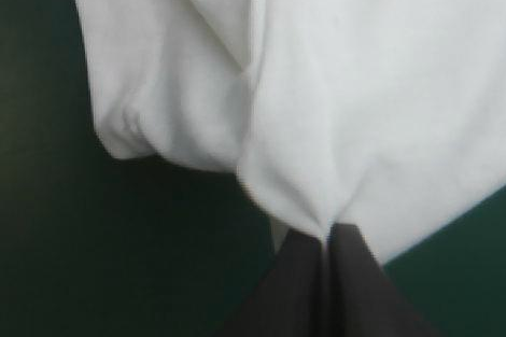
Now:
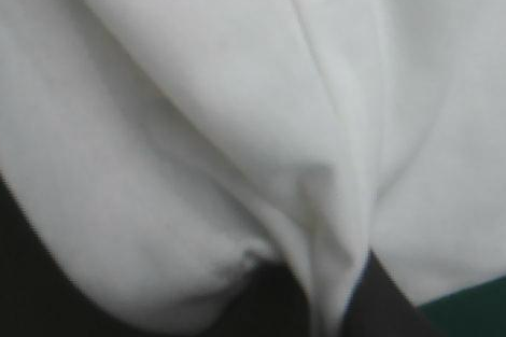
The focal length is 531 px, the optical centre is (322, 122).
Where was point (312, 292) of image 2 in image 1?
on the gripper
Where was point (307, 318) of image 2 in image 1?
on the gripper
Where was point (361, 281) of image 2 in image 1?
on the gripper
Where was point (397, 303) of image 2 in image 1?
on the gripper
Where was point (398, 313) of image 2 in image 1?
on the gripper
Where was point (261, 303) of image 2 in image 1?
on the gripper
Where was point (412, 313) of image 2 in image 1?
on the gripper
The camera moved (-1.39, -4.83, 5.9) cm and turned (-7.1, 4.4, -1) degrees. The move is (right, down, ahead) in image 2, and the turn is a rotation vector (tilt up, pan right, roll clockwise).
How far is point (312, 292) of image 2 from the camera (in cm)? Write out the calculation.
Same point in image 1: it moves with the camera, so can't triangulate
Depth by eye ≈ 9.0 cm
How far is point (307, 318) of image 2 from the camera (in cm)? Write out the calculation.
Same point in image 1: it moves with the camera, so can't triangulate
Depth by eye ≈ 8.1 cm
